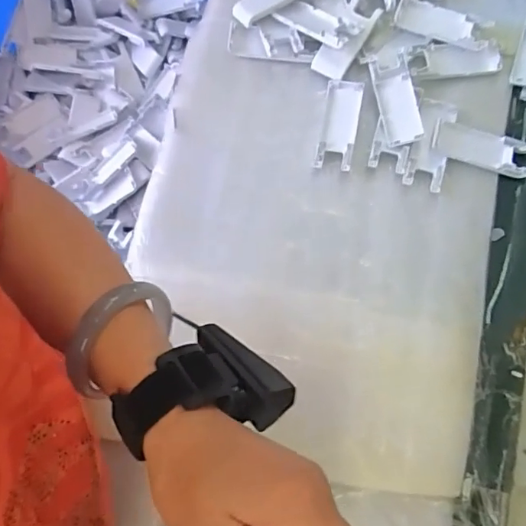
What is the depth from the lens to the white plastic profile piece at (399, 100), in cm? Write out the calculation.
Edges: (377, 58), (398, 146)
True size across the view ≈ 9.8 cm
Size in the image = sqrt((398 - 377)^2 + (146 - 58)^2) = 90 px
Focal length ≈ 510 px
Distance from the camera = focal length * true size / size in the image = 510 * 9.8 / 90 = 55.5 cm
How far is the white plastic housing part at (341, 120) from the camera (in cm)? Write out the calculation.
Edges: (358, 82), (342, 171)
True size across the view ≈ 9.8 cm
Size in the image = sqrt((358 - 342)^2 + (171 - 82)^2) = 90 px
Distance from the camera = focal length * true size / size in the image = 510 * 9.8 / 90 = 55.5 cm
